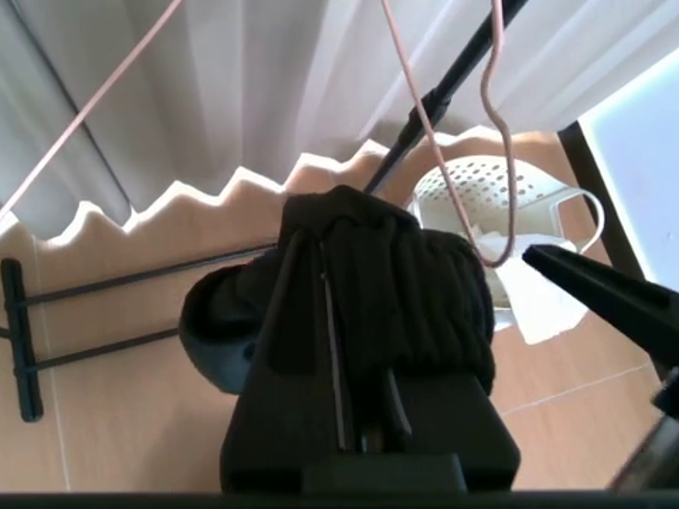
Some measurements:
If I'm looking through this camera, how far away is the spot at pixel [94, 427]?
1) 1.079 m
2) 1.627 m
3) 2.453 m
1
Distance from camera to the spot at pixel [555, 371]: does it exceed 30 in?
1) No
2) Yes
2
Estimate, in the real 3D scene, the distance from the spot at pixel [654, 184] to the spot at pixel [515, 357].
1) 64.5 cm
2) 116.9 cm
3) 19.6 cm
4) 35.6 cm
1
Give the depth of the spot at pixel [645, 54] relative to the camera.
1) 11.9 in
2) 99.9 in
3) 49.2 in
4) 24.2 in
3
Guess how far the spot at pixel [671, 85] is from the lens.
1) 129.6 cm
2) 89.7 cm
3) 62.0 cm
1
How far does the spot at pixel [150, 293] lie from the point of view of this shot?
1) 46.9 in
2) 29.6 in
1
